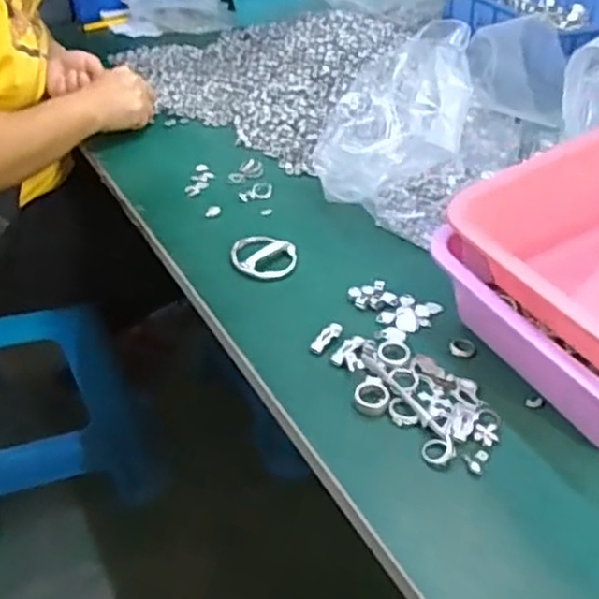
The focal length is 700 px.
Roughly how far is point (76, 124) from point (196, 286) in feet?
1.02

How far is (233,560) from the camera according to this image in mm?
1240

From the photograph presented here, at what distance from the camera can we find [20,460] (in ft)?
3.88

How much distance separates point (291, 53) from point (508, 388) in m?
0.58

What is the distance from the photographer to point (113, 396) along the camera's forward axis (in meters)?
1.20

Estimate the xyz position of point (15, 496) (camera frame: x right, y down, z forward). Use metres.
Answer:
(-0.485, 0.336, 1.196)

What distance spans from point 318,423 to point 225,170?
1.250ft

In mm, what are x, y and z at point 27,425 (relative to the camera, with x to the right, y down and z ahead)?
(-602, 278, 1545)

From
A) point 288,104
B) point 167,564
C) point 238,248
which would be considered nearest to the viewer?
point 238,248

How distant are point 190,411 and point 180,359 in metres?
0.09

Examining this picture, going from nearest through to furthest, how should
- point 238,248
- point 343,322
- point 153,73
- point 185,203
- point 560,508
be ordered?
point 560,508 < point 343,322 < point 238,248 < point 185,203 < point 153,73

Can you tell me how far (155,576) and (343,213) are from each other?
798 millimetres

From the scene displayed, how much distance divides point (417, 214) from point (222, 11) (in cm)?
68.3

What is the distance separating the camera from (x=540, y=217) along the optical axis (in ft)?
1.95

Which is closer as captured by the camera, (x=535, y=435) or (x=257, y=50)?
(x=535, y=435)

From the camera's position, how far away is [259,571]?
48.79 inches

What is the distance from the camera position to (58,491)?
120.7cm

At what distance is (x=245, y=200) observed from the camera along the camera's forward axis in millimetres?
750

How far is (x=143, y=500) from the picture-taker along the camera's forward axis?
1.24 metres

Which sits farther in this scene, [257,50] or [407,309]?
[257,50]

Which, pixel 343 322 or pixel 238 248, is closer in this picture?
pixel 343 322

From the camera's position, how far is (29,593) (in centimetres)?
115.2

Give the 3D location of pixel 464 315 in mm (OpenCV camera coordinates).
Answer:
(136, 13, 590)
